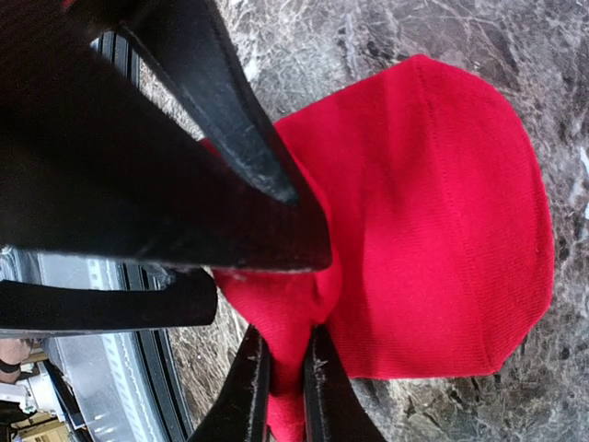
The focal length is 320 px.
Length of the straight line joining the spot at (285, 379) and the spot at (320, 158)?
a: 59 mm
b: 19 mm
c: 33 mm
d: 103 mm
a

Length of the straight line joining the spot at (339, 315) and the spot at (388, 353)?
17 mm.

Length of the straight line joining the spot at (282, 100) and the spot at (543, 288)?
a: 28 mm
b: 90 mm
c: 162 mm
d: 50 mm
b

depth check: the spot at (282, 100) vs the spot at (285, 379), which is farther
a: the spot at (282, 100)
b: the spot at (285, 379)
a

Range to the spot at (339, 315)?
a: 157 mm
b: 24 mm
c: 83 mm
d: 45 mm
c

Tell me how far into the scene the spot at (320, 158) sits, measured from the camera.
a: 85 mm
b: 60 mm
a

From this vantage point, how far off is the spot at (543, 288)?
a: 104 mm
b: 53 mm
b

Please report the distance between the lens and the spot at (418, 141).
a: 66 mm
b: 31 mm
a

